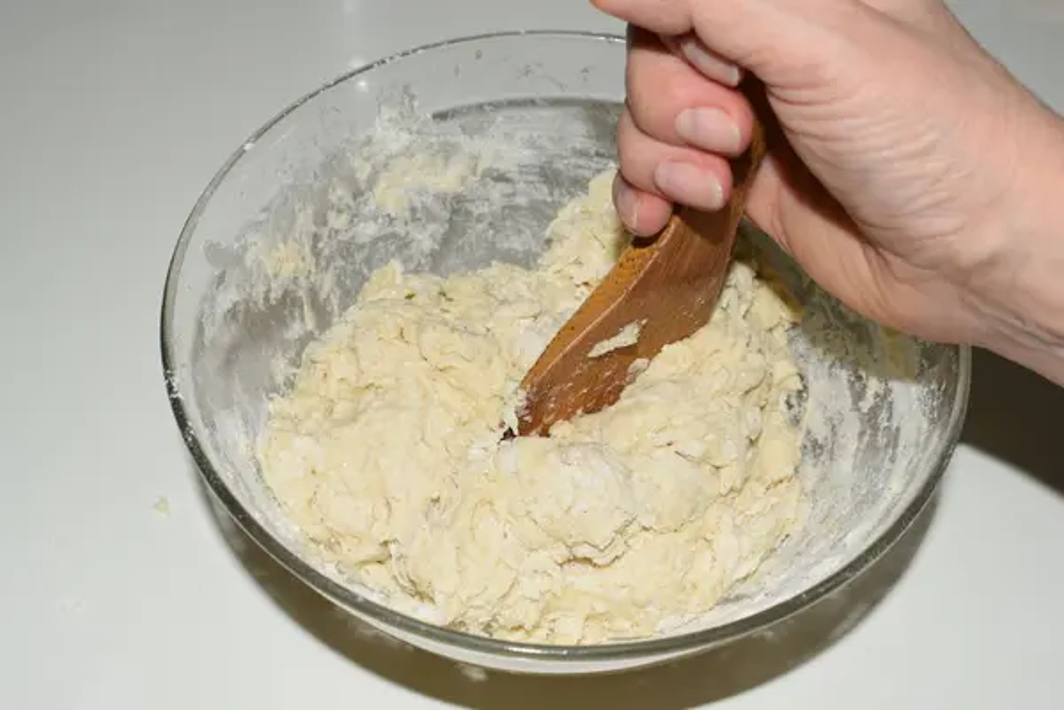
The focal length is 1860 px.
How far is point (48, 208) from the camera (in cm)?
64.5
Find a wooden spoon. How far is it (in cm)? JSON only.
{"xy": [644, 300], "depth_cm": 53.5}
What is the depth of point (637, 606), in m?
0.525
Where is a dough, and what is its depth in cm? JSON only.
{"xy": [552, 494], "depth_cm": 51.9}
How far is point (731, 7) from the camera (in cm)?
45.7
